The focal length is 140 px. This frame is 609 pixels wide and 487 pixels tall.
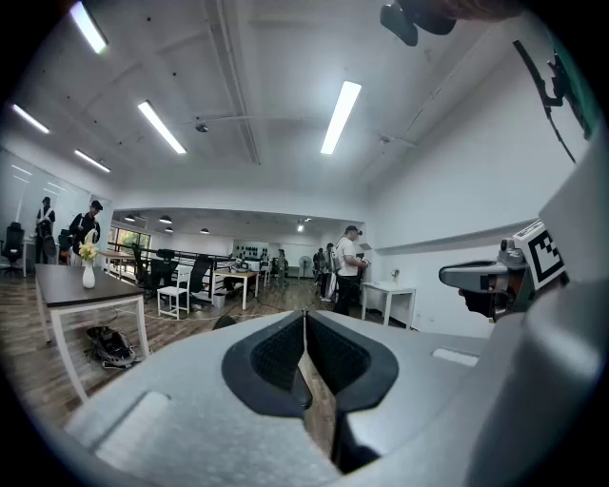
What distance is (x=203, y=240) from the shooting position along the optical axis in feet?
16.366

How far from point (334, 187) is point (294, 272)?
357.6cm

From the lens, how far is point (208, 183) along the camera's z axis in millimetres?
3138

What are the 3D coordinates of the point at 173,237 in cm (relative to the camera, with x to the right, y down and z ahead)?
(-537.8, -12.8, 475.5)

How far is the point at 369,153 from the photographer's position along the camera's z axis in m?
2.544

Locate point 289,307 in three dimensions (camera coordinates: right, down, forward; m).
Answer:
(-0.329, 1.604, 3.218)

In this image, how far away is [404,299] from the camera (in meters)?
2.228

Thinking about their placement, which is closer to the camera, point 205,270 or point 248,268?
point 205,270

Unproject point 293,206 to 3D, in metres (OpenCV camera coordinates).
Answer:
(-0.234, -0.783, 3.281)

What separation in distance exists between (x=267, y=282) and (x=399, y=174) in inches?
228.25

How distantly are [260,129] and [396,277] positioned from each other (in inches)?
155.98

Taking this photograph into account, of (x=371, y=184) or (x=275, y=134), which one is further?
(x=371, y=184)

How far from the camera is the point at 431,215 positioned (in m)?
1.752

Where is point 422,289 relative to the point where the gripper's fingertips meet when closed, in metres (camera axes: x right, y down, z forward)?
(1.934, 0.757, 1.787)

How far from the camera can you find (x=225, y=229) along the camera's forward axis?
5120mm

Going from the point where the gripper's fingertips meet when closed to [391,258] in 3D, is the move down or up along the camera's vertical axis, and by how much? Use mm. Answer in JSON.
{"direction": "down", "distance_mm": 322}

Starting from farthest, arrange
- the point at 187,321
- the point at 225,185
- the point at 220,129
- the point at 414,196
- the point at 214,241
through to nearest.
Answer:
the point at 214,241 > the point at 225,185 > the point at 220,129 > the point at 414,196 > the point at 187,321

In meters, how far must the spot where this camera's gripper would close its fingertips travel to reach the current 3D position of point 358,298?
4.107

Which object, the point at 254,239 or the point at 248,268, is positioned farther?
the point at 254,239

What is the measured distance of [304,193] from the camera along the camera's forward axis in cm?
335.4

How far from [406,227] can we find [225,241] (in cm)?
560.4

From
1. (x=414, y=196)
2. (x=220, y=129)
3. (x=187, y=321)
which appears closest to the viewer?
(x=187, y=321)

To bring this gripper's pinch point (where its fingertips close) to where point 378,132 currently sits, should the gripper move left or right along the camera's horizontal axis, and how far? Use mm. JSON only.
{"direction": "right", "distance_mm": 1146}

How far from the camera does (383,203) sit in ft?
9.652

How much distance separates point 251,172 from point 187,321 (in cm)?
341.8

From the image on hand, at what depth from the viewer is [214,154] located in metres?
3.064

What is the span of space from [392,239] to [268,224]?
4.172 meters
